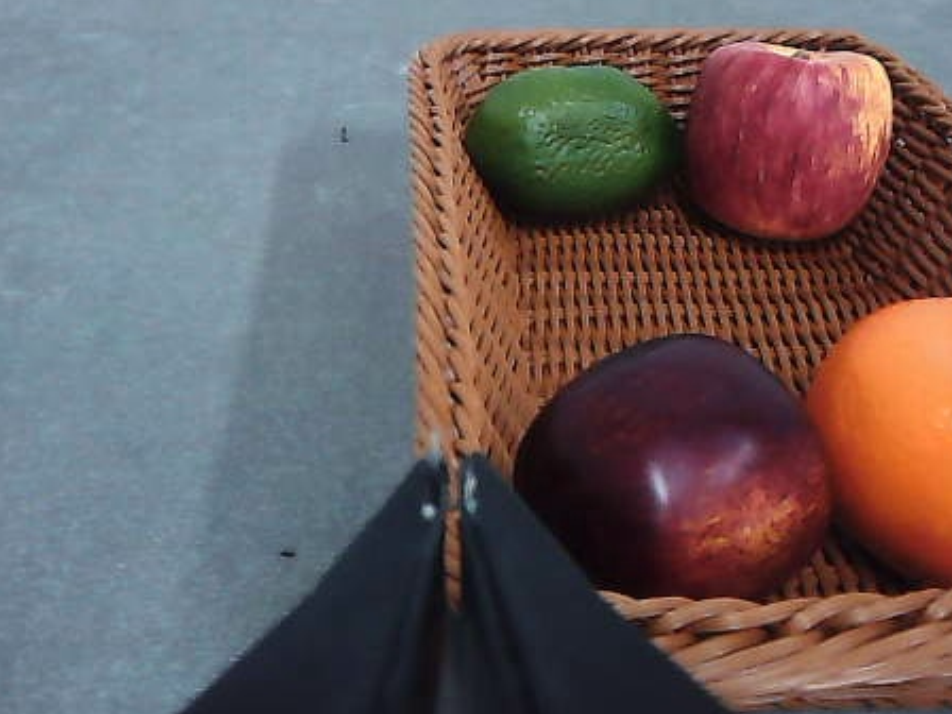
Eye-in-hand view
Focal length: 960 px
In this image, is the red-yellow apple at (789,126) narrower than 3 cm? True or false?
false
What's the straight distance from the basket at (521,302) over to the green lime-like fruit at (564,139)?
~6.3 cm
